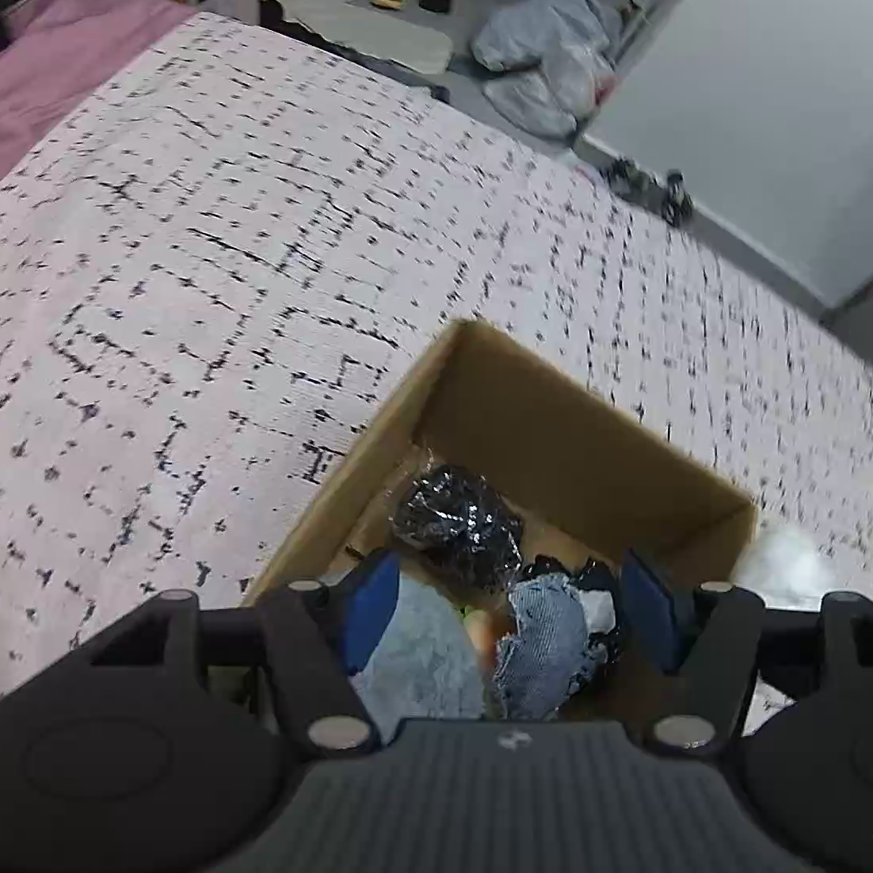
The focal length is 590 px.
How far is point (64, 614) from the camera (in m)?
0.18
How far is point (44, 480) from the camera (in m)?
0.20
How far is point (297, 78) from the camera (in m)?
0.43
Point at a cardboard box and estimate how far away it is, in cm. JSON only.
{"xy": [592, 482], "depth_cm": 26.9}
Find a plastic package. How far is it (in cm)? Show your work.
Position in the image: (447, 513)
Edges: (409, 486), (520, 567)
Apparent size = √((520 − 409)² + (567 − 486)²) = 137 px
Physical size ≈ 5.8 cm
Depth = focal length × physical size ÷ apparent size = 590 × 5.8 ÷ 137 = 25.0 cm
